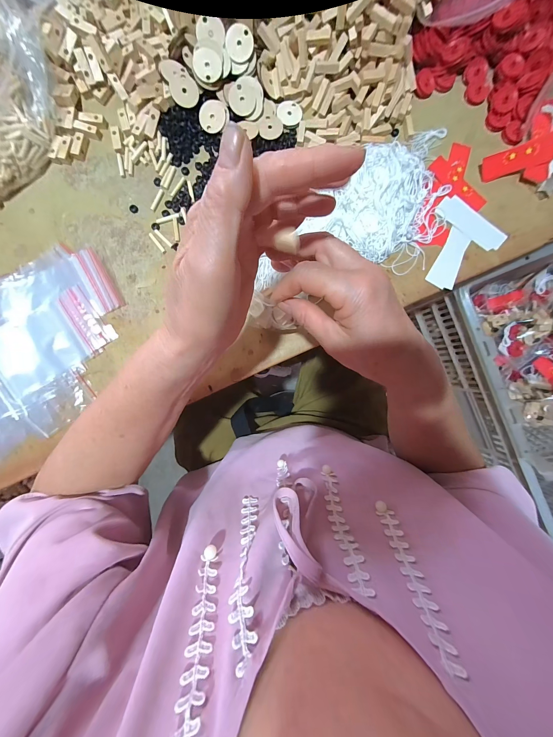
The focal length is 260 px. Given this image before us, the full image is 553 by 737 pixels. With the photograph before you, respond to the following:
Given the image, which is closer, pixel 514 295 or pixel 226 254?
pixel 226 254

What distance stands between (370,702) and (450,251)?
43.0 cm

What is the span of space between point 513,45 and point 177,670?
2.350ft

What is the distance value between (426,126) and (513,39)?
5.59 inches

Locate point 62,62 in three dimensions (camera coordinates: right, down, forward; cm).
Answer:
(-27.4, -39.2, 32.6)

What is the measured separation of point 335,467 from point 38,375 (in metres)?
0.383

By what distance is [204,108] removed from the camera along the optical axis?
32.6 centimetres

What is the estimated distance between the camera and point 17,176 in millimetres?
326

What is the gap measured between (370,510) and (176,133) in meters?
0.506

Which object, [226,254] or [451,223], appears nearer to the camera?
[226,254]

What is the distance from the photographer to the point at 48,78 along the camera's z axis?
0.324 m

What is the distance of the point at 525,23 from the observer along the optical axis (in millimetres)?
316

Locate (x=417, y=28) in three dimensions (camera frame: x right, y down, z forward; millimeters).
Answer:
(177, -426, 320)

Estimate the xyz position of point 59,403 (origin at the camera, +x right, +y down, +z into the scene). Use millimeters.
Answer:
(-277, 44, 325)

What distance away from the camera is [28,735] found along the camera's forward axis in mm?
122

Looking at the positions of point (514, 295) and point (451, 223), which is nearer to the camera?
point (451, 223)

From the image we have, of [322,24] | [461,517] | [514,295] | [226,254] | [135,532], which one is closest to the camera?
[226,254]

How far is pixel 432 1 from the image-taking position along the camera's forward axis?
0.983 ft

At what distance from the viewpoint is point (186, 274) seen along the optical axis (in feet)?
0.432

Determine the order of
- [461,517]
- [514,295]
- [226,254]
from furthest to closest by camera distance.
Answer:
[514,295]
[461,517]
[226,254]

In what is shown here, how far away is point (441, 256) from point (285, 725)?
44.6 cm

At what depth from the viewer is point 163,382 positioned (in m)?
0.179

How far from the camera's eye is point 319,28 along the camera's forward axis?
12.04 inches
